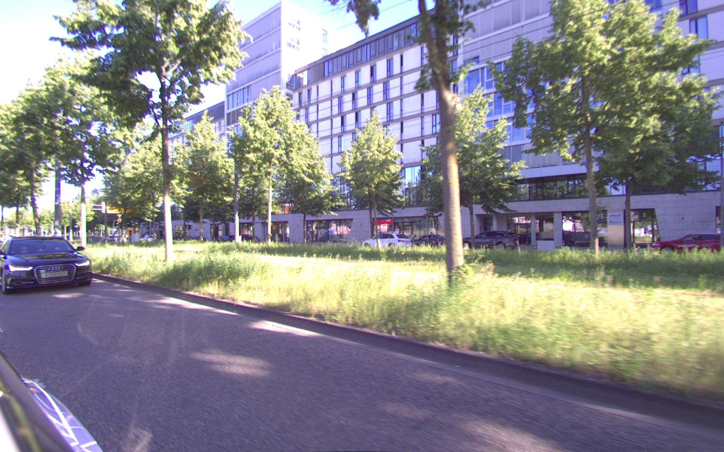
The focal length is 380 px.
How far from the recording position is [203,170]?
32408 mm

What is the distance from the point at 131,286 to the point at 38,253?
11.8 feet

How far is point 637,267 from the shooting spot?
11531 mm

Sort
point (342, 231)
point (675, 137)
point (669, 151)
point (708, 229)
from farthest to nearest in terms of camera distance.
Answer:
point (342, 231) → point (708, 229) → point (675, 137) → point (669, 151)

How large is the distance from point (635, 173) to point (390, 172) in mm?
14762

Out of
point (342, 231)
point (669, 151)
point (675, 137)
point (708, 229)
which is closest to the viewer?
point (669, 151)

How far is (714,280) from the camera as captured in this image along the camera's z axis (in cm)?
920

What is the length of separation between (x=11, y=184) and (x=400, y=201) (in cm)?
3313

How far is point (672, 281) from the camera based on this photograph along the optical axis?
8.54m

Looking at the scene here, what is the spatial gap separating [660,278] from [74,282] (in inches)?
643

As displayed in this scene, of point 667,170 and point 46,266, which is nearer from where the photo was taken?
point 46,266

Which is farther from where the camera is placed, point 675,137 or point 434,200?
point 434,200

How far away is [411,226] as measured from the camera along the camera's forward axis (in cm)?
4882

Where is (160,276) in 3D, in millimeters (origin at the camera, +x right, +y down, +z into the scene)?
(-5116, 1320, 9846)

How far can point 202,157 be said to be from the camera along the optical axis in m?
31.7

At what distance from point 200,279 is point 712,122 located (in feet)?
80.1

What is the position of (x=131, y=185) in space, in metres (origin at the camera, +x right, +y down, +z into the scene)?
(-23.94, -4.04, 40.05)

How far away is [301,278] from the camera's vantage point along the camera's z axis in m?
8.94

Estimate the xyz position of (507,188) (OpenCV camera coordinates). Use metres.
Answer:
(10.95, -2.58, 27.19)

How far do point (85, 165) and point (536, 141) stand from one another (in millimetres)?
36133

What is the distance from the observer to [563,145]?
53.7ft

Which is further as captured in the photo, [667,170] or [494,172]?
[494,172]

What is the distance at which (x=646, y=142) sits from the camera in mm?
19807
